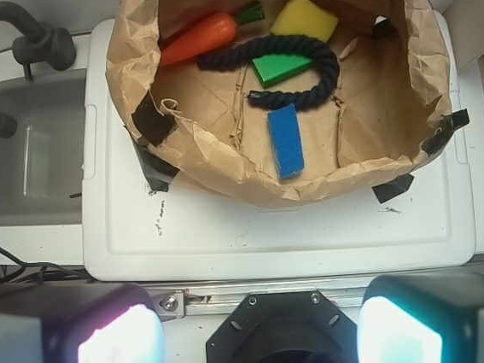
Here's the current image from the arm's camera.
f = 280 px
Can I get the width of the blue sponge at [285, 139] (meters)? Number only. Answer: 0.029
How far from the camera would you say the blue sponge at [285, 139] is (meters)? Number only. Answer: 0.278
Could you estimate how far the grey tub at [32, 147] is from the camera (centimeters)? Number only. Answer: 33.2
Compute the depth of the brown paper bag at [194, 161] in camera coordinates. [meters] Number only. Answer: 0.180
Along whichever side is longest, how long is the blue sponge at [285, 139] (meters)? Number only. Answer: 0.070
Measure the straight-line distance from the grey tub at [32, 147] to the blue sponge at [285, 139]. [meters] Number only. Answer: 0.310
